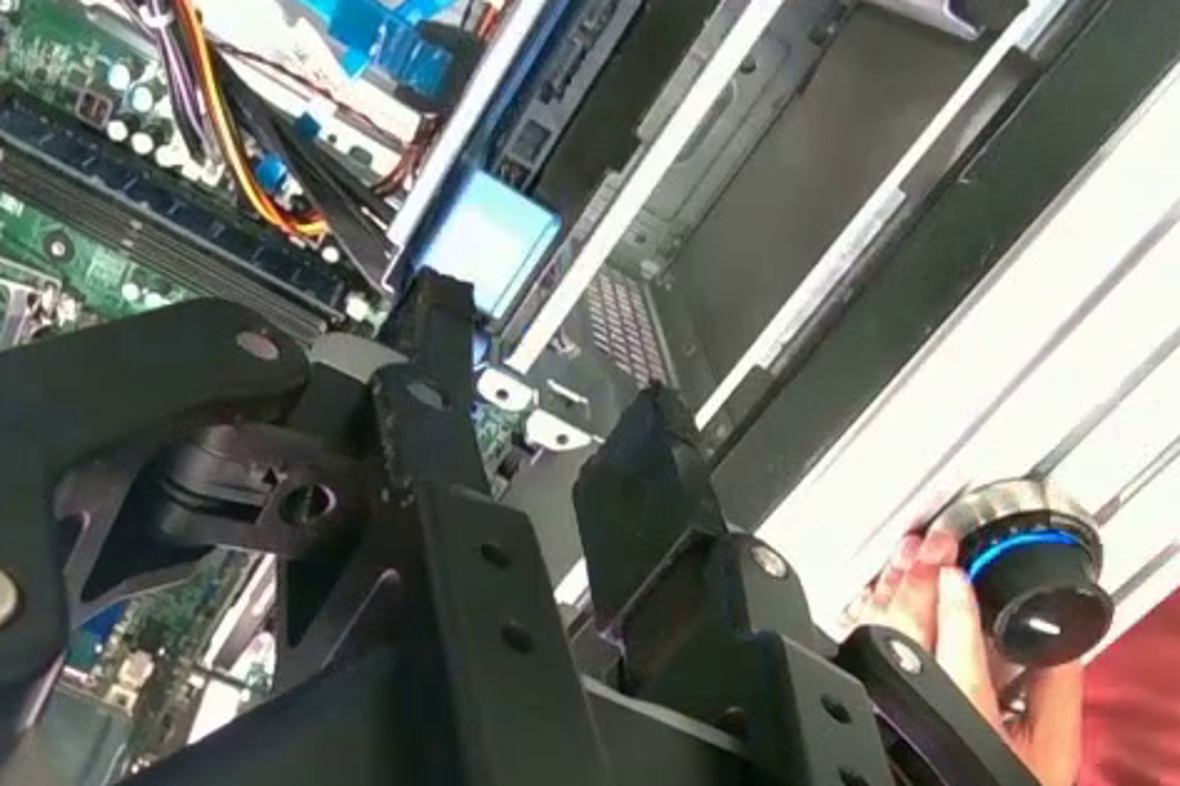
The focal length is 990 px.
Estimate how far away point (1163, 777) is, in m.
0.561
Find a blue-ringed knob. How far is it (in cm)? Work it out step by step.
Pixel: (1031, 570)
Endpoints: (991, 482), (1081, 657)
Size in the image = sqrt((1081 - 991)^2 + (657 - 482)^2) = 197 px
Actual size: about 7.8 cm
Distance from the camera = focal length * actual size / size in the image = 990 * 7.8 / 197 = 39.2 cm
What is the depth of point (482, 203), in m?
0.208
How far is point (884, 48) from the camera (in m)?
0.270
